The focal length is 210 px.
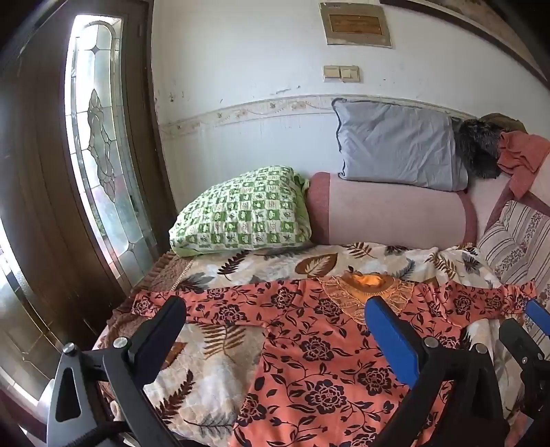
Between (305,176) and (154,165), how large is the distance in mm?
858

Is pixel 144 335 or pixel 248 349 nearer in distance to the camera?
pixel 144 335

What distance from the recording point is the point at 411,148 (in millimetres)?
690

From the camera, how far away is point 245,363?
1.231 feet

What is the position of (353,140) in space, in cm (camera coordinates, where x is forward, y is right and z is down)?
(76.3, 32.6, -39.6)

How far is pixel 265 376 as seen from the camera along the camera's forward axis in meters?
0.339

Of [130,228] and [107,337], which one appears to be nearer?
[107,337]

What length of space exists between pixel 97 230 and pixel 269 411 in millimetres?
975

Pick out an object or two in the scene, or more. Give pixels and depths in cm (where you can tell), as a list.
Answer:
- glazed wooden door [100, 137]
- pink bolster [388, 209]: 71.7 cm
- grey pillow [398, 147]: 70.8 cm
- leaf-print blanket [220, 364]: 35.2 cm
- green checked pillow [244, 209]: 71.4 cm
- small orange garment [309, 347]: 40.3 cm

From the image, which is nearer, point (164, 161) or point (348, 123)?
point (348, 123)

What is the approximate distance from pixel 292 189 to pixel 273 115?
42.9 centimetres

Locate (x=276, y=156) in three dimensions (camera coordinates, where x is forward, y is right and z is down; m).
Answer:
(1.008, 0.012, -0.400)

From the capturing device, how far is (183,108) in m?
0.987

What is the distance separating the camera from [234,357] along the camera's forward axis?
377 millimetres

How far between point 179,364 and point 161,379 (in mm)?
59

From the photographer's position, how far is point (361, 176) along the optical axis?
798mm

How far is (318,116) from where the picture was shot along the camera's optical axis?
2.812 feet

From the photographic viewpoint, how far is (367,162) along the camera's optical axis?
2.528ft
